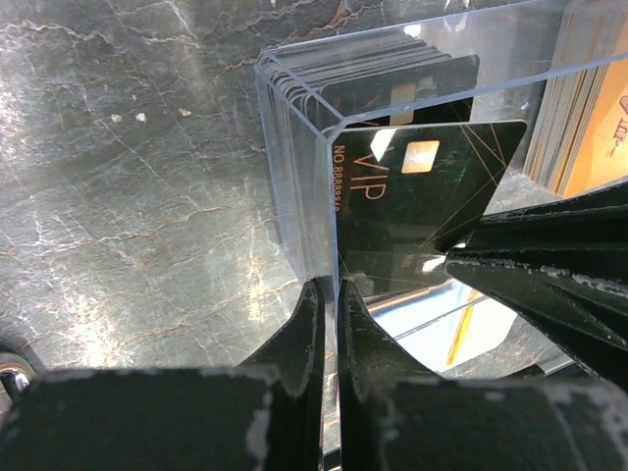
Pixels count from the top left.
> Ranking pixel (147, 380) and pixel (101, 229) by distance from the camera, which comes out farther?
pixel (101, 229)
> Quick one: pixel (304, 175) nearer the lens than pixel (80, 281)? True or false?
true
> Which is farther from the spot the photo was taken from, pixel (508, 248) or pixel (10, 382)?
pixel (10, 382)
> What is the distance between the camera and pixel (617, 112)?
176 mm
